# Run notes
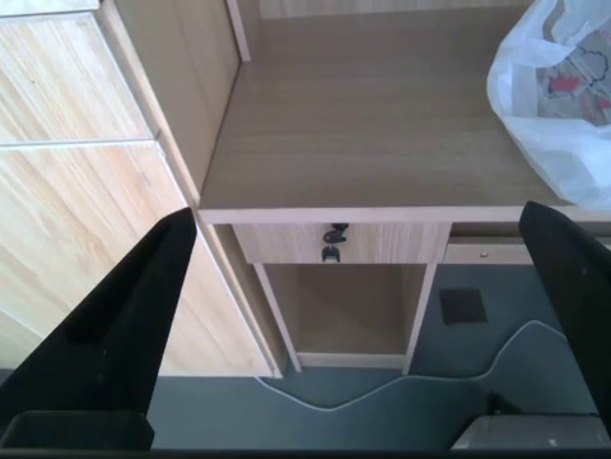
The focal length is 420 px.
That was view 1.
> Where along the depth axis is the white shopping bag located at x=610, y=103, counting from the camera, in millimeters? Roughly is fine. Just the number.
557
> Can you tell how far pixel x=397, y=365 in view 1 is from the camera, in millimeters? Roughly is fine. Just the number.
993
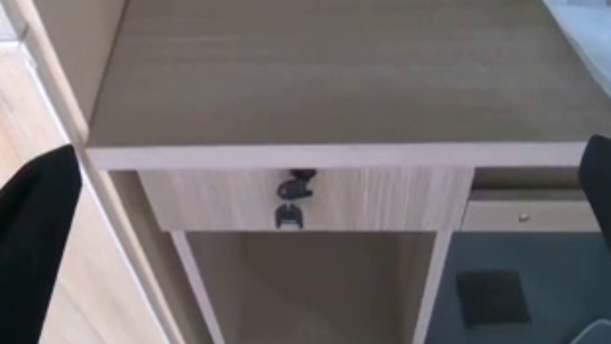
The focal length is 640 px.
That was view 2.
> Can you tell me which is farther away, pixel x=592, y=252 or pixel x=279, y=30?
pixel x=592, y=252
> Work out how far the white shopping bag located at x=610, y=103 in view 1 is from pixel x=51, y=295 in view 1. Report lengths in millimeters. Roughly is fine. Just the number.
874
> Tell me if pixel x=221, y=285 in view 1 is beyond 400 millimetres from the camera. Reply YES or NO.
YES
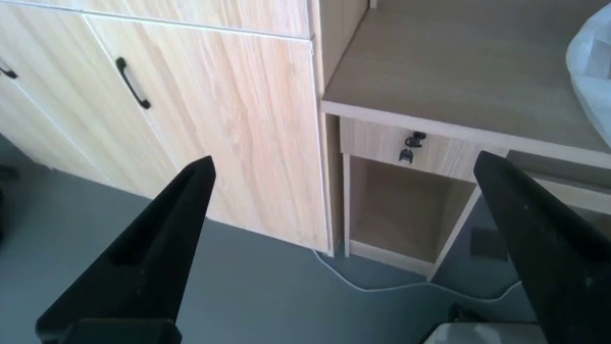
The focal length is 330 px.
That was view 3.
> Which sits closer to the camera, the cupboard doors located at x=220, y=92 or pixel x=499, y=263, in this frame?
cupboard doors located at x=220, y=92
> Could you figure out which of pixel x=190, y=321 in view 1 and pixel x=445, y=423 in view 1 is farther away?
pixel x=445, y=423 in view 1
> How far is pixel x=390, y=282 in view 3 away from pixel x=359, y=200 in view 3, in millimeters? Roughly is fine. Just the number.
290
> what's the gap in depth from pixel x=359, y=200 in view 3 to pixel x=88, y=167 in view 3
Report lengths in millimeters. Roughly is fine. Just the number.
167
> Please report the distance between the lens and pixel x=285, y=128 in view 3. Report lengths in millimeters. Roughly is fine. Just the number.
654
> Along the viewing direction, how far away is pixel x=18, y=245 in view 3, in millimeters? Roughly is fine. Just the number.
1155
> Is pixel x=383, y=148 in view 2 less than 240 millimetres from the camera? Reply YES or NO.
NO
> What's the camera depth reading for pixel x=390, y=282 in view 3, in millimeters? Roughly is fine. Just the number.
1033
